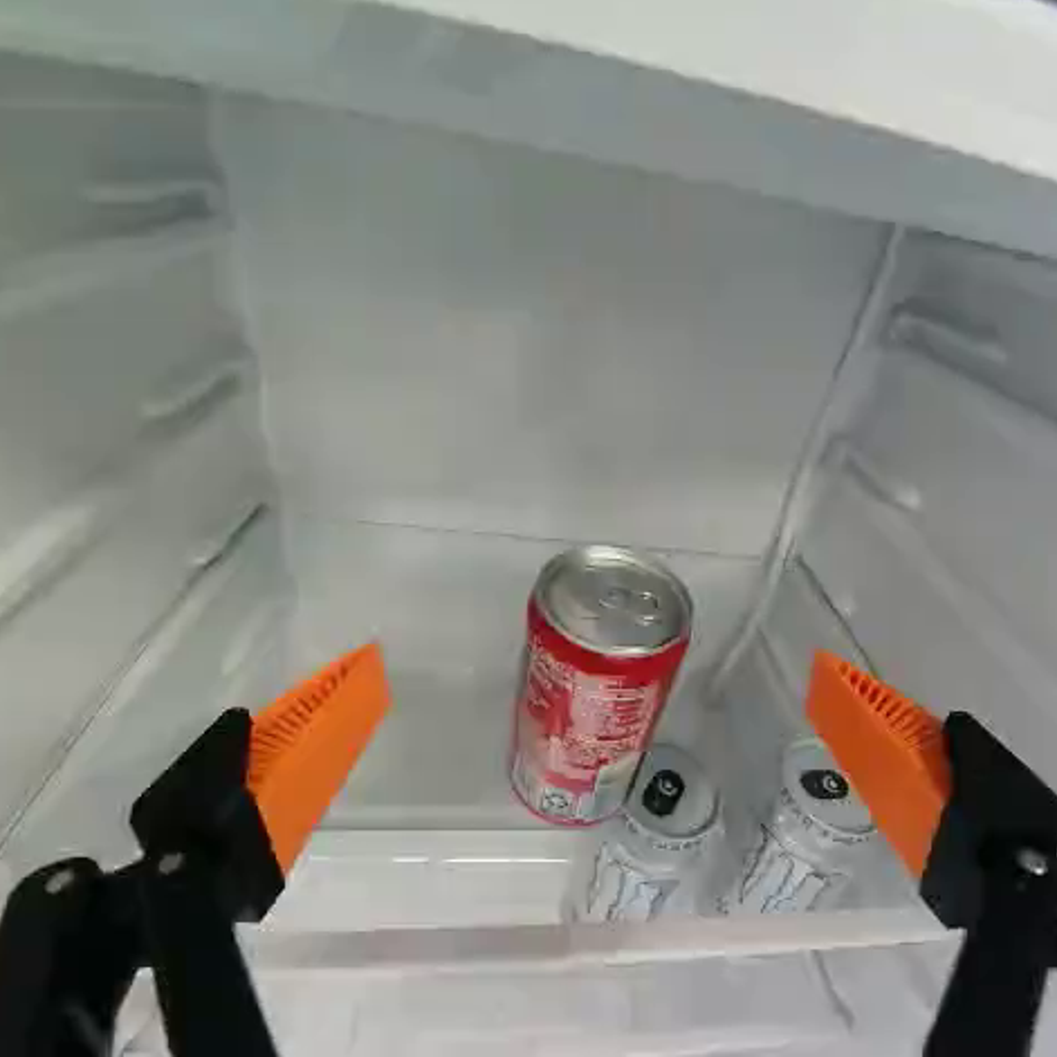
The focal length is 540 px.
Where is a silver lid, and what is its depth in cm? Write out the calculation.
Pixel: (618, 602)
Edges: (537, 581), (689, 620)
Size in the image = sqrt((689 - 537)^2 + (620 - 581)^2) = 157 px
Real size ≈ 5.4 cm
Depth = focal length * real size / size in the image = 540 * 5.4 / 157 = 18.6 cm
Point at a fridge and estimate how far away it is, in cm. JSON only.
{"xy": [299, 306], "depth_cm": 31.1}
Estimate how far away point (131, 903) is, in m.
0.098
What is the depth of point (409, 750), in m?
0.406
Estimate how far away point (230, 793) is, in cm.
11.2
